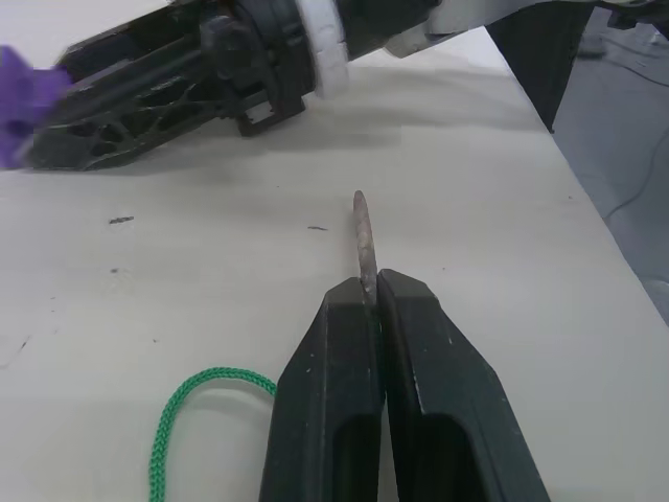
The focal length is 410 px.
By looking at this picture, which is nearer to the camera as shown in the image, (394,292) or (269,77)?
(394,292)

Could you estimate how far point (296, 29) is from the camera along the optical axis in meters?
0.136

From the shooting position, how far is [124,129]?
0.139 meters

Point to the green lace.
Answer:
(178,396)

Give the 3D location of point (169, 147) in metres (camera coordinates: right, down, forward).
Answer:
(-0.063, -0.039, 0.157)

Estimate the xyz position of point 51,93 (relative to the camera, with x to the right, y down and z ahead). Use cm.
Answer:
(-9.5, -5.2, 13.7)

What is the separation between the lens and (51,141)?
135 mm

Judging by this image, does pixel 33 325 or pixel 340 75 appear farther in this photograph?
pixel 340 75

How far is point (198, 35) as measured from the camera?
0.438ft

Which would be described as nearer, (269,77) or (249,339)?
(249,339)

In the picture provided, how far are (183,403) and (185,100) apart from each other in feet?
0.327

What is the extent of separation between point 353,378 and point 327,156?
11.0cm

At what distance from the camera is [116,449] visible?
0.271ft

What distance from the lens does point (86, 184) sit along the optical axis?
14.0cm

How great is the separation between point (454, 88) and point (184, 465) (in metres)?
0.205

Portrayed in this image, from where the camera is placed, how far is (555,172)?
0.547 ft

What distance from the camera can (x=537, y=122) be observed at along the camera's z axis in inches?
7.69
